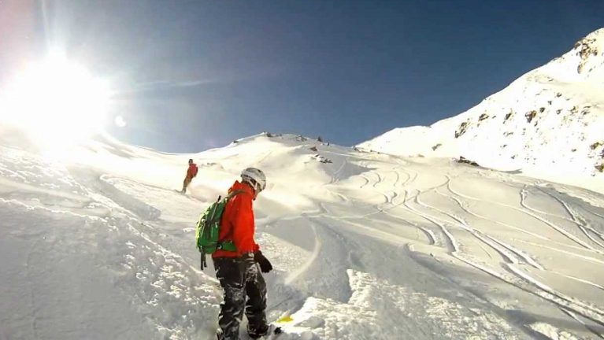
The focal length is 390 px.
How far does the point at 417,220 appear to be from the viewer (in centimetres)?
1723

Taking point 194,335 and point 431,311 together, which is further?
point 431,311

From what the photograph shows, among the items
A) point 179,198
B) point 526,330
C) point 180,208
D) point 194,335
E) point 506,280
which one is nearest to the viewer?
point 194,335

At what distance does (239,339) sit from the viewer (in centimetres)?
442

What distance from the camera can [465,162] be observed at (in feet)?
152

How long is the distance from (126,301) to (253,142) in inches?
2768

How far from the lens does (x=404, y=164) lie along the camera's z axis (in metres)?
44.1

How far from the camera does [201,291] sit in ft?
16.8

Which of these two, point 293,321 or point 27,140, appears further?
point 27,140

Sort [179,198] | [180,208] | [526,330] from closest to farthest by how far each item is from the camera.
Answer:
[526,330]
[180,208]
[179,198]

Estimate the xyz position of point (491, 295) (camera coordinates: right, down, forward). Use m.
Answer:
(3.46, 2.29, 7.10)

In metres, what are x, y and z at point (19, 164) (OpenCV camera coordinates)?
(-5.03, -0.10, 6.92)

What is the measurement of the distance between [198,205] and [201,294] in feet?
25.8

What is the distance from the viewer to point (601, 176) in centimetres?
5726

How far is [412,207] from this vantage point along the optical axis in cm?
2136

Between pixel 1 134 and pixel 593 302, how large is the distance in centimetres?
1441

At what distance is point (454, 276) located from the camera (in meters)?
8.20

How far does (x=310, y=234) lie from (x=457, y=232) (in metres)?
7.16

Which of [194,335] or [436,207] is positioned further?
[436,207]

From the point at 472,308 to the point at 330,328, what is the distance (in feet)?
9.15

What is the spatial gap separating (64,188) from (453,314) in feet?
21.9

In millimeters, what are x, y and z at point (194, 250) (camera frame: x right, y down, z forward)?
(-1879, 1407, 6776)

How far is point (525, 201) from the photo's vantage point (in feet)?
73.0
